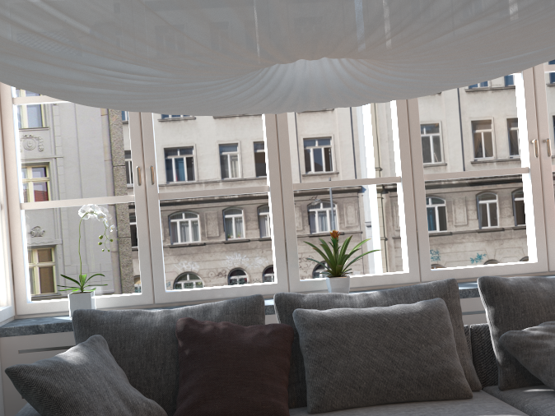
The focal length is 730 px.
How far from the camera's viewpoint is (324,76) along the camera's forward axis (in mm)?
1505

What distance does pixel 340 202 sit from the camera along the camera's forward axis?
57258 mm

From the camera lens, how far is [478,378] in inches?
128

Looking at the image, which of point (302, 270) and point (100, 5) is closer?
point (100, 5)

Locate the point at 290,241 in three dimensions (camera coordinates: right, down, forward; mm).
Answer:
(64, 171, 3732)

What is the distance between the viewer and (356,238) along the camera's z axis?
56751 millimetres

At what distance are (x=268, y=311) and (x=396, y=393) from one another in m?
0.77

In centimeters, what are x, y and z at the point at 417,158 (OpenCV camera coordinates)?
(73, -26, 383)

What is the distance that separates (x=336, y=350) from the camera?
291cm

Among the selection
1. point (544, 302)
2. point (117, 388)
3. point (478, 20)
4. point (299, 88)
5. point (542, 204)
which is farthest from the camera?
point (542, 204)

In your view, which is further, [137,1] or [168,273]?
[168,273]

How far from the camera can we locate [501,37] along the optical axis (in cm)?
117

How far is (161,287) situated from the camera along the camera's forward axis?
12.0ft

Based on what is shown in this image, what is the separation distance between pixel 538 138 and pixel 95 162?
191 ft

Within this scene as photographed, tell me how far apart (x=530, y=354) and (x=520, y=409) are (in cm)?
23

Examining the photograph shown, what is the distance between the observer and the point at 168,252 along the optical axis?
5971 cm

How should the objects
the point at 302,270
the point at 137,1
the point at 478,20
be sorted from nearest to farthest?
the point at 137,1 → the point at 478,20 → the point at 302,270

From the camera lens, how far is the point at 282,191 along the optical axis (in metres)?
3.74

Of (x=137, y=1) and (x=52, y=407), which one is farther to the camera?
(x=52, y=407)

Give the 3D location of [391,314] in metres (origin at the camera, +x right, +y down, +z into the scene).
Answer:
(0.47, 0.44, 3.02)

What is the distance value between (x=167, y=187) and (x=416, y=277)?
5709 centimetres

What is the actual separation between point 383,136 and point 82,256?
26.0 metres

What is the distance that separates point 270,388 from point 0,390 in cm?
129
